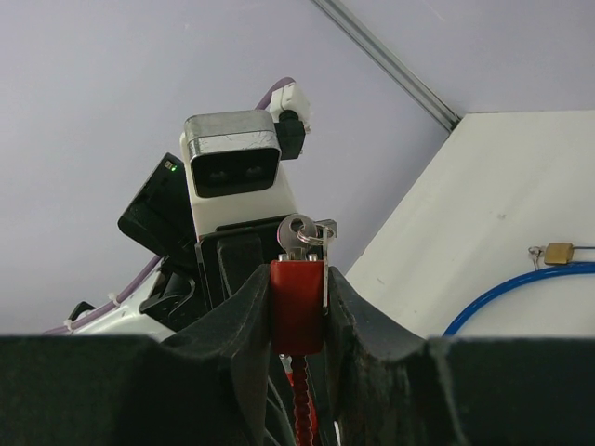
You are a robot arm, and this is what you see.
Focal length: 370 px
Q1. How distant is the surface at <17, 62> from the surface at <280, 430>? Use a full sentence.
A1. Between the surface at <280, 430> and the surface at <17, 62>, the distance is 80.8 cm.

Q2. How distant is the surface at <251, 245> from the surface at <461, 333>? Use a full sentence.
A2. Between the surface at <461, 333> and the surface at <251, 245>, the distance is 44.8 cm.

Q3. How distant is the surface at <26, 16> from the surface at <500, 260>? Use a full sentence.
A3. Between the surface at <500, 260> and the surface at <26, 16>, the distance is 90.2 cm.

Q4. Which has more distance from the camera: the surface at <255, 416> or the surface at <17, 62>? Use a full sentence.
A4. Of the surface at <17, 62> and the surface at <255, 416>, the more remote from the camera is the surface at <17, 62>.

